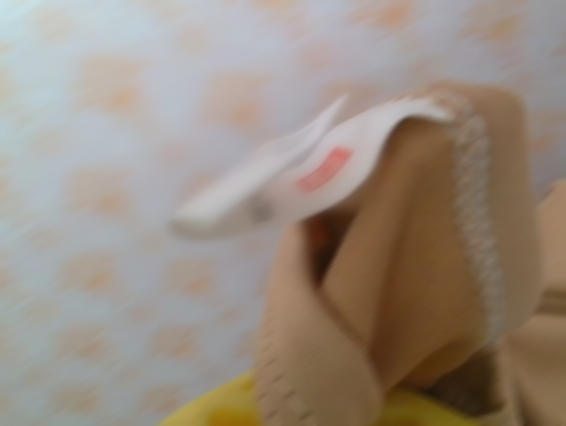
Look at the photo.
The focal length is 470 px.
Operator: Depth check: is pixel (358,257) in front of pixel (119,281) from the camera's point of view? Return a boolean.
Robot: True
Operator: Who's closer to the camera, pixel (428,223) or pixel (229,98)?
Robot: Pixel (428,223).
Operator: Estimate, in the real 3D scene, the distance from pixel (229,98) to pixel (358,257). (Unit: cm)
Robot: 33.1 centimetres.
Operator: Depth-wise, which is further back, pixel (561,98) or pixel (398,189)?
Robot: Pixel (561,98).
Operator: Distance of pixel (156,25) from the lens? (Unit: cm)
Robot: 34.3 centimetres.
